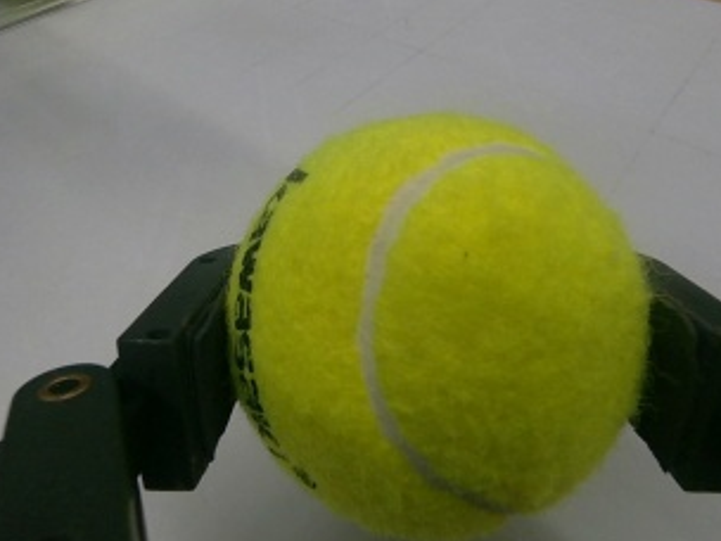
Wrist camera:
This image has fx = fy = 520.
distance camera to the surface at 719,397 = 67 millimeters.
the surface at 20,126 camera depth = 233 millimeters.
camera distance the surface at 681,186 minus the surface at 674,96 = -38 millimeters.
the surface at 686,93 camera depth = 234 millimeters.
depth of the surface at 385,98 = 238 millimeters.
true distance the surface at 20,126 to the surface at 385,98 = 164 millimeters.
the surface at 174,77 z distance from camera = 255 millimeters.
